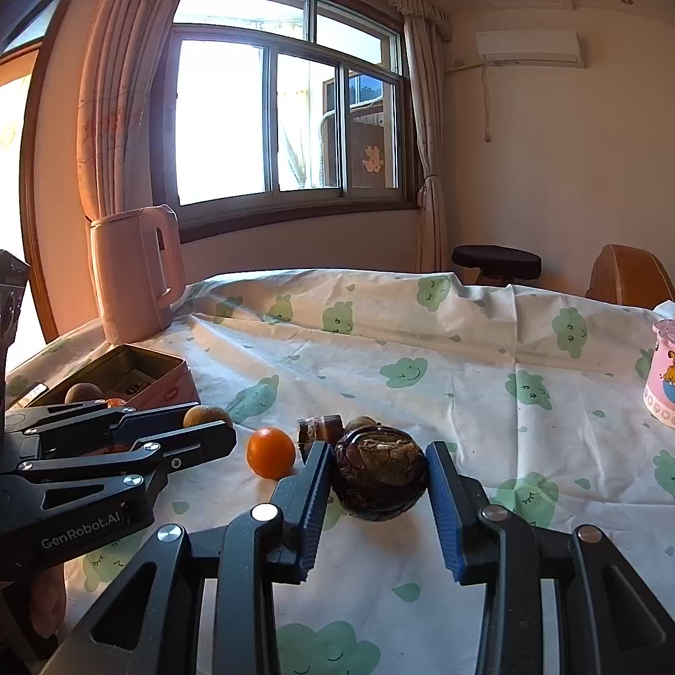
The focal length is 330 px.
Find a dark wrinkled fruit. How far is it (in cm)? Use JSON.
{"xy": [381, 470], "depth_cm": 10.6}
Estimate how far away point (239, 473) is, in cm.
20.8
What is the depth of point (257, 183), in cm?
133.1
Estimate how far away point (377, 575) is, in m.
0.145
